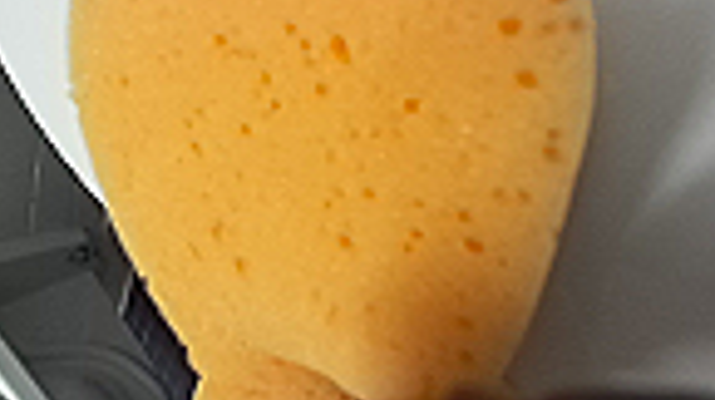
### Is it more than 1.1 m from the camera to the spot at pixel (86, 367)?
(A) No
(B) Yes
A

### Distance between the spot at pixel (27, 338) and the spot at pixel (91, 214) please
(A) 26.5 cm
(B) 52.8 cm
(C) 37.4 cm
A

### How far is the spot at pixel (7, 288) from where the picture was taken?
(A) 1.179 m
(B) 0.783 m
B

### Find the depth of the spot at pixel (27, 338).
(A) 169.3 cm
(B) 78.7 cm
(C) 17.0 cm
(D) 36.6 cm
B

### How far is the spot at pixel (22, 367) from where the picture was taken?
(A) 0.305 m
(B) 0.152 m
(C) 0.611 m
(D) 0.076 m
C

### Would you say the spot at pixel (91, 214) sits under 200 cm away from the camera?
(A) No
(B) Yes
B

